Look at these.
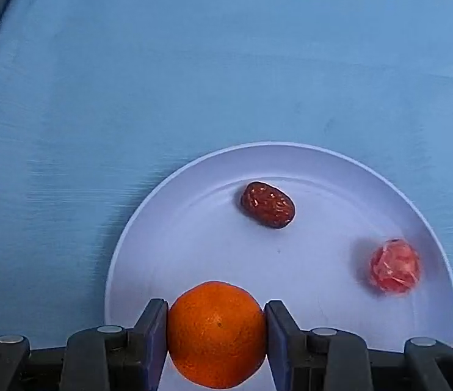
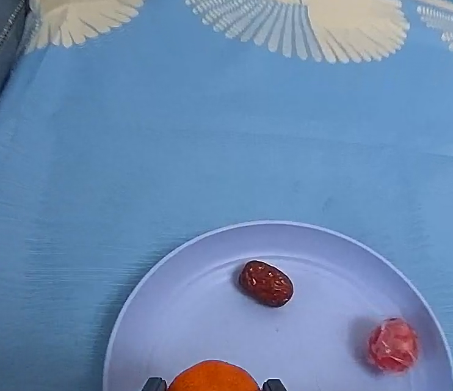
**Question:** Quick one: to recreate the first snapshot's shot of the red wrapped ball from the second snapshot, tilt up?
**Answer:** no

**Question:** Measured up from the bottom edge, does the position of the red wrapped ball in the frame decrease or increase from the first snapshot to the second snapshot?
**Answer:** decrease

